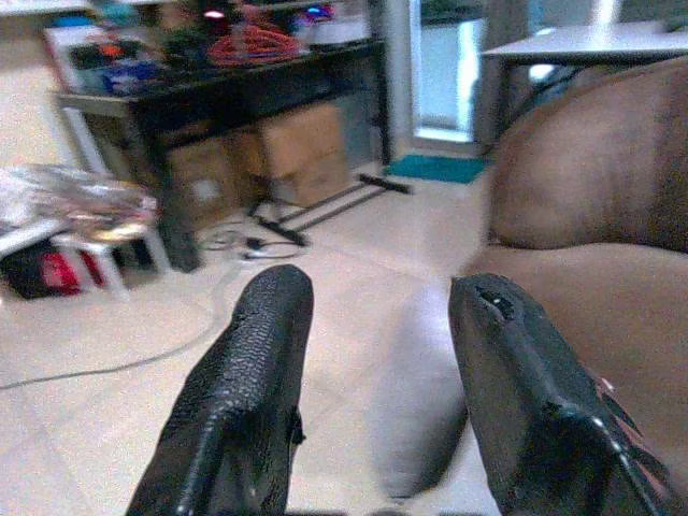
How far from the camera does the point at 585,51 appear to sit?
106.7 centimetres

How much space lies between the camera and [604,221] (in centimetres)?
93.2

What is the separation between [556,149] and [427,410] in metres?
0.575

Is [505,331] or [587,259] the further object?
[587,259]

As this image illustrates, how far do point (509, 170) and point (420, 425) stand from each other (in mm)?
538

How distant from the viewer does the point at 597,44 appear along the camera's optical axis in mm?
1149

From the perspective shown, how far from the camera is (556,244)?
3.084 ft

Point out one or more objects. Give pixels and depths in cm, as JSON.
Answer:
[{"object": "grey pillow", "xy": [418, 409], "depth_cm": 78.5}]

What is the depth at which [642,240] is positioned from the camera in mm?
931

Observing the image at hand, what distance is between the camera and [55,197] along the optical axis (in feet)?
4.928

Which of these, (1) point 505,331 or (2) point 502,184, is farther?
(2) point 502,184

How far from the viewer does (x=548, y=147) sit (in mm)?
889

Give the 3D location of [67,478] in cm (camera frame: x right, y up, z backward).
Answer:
(-66.2, -51.3, -101.4)

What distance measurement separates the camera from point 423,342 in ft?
2.546

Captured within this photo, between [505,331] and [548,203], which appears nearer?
[505,331]

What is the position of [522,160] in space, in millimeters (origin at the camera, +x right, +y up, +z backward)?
(352, 200, -897)

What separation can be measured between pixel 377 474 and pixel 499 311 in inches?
37.48

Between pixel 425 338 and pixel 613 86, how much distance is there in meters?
0.658
